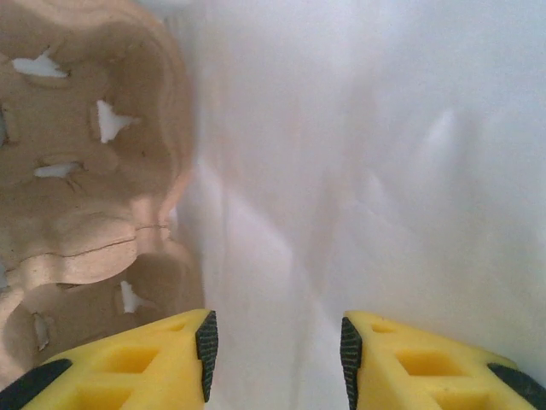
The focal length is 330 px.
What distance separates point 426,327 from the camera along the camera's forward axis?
77 millimetres

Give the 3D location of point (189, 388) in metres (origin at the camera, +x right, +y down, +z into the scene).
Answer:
(-0.017, 0.038, 0.069)

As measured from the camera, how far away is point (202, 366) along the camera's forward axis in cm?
7.9

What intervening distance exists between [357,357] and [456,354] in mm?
21

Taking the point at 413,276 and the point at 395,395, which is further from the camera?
the point at 413,276

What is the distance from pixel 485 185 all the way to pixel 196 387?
74mm

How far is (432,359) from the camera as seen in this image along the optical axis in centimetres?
6.8

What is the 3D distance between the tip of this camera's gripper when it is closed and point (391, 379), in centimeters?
4.1

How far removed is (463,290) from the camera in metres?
0.070

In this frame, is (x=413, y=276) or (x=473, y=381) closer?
(x=473, y=381)

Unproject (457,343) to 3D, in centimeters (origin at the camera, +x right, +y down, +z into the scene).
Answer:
(3.8, 2.9, 6.8)

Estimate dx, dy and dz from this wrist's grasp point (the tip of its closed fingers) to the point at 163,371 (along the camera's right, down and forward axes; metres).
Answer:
(-0.021, -0.004, -0.034)

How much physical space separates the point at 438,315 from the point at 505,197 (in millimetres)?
30

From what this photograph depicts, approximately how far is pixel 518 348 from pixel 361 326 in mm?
30

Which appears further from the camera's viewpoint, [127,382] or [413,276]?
[413,276]

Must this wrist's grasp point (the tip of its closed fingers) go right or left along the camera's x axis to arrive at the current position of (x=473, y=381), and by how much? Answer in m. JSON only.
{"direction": "right", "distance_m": 0.033}

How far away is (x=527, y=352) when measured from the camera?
61 millimetres

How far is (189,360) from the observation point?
2.73 inches

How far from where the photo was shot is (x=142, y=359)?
0.071m

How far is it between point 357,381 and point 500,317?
3.4cm

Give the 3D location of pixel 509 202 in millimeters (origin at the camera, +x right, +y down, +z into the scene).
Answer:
(44, 0, 60)

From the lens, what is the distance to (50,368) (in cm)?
6.0

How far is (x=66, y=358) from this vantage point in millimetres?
64
